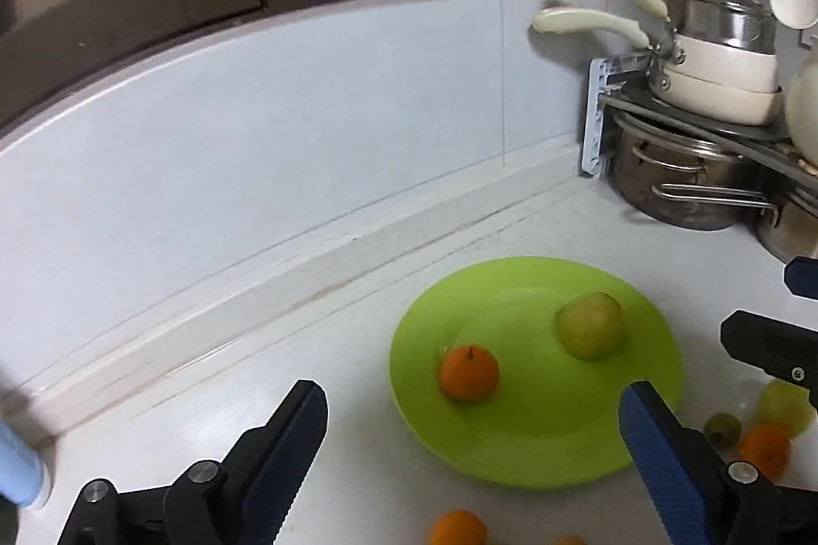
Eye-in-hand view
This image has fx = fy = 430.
The direction the green plate at (547, 445) must move sideways to be horizontally centred in the image is left.
The way the green plate at (547, 445) must go, vertically in the frame, to land at the pear at (589, 325) is up.
To bring the pear at (589, 325) to the horizontal middle of the image, push it to the left.
